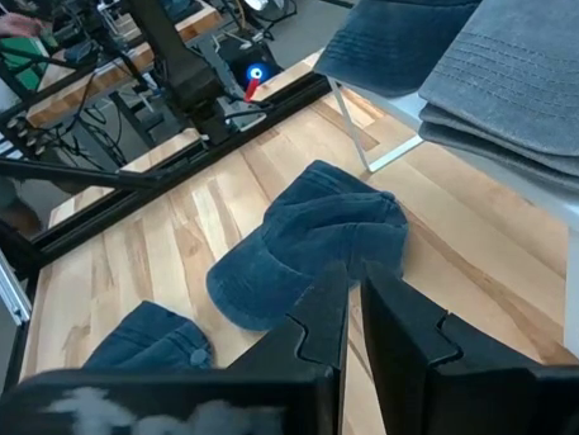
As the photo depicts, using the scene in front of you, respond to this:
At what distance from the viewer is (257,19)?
3.616m

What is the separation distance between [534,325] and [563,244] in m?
0.085

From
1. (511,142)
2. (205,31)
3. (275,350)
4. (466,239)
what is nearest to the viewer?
(275,350)

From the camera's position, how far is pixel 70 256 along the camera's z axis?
2.320ft

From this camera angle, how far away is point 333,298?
0.080 meters

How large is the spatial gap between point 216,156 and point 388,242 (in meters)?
0.419

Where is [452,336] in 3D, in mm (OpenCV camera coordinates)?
(26, 19, 64)

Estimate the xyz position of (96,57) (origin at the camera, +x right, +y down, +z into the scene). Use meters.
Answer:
(-0.727, -0.607, 1.609)

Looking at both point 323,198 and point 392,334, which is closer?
point 392,334

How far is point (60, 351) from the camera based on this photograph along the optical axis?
54.3cm

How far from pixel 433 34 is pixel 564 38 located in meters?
0.151

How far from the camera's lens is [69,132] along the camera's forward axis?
175.8 cm

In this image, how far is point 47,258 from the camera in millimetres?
719

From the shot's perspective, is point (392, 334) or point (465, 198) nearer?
point (392, 334)

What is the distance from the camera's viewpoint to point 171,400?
0.110 feet

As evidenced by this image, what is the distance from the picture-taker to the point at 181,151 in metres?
0.760

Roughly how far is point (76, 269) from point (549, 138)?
681mm

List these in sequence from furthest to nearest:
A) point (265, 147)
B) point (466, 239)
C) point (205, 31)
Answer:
point (205, 31) → point (265, 147) → point (466, 239)

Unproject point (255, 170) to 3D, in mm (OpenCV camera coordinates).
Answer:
(-52, -73, 648)

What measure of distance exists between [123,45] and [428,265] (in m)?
1.584

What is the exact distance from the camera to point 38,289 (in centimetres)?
67.7

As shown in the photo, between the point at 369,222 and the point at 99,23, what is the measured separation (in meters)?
1.539

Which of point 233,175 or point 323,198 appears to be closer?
point 323,198
